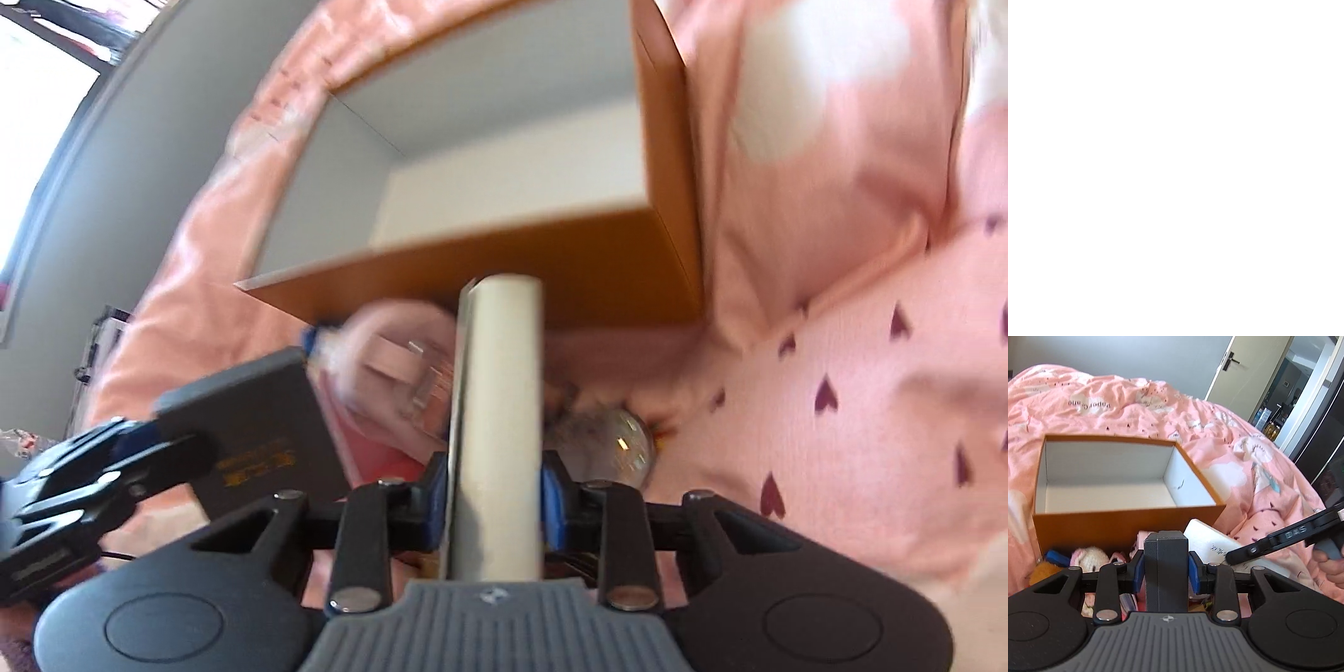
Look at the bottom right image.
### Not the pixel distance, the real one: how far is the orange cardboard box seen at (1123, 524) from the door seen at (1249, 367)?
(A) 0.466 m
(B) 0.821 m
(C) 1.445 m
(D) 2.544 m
D

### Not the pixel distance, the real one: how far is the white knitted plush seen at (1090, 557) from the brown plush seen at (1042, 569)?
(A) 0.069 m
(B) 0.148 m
A

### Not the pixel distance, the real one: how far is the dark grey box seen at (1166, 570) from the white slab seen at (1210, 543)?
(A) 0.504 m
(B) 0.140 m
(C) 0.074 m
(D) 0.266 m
B

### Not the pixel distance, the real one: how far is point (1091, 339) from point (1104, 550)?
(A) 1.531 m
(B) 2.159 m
B

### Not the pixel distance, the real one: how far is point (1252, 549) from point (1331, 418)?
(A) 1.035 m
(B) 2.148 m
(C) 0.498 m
B

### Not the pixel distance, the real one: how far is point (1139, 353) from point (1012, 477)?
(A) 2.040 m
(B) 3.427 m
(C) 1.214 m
A

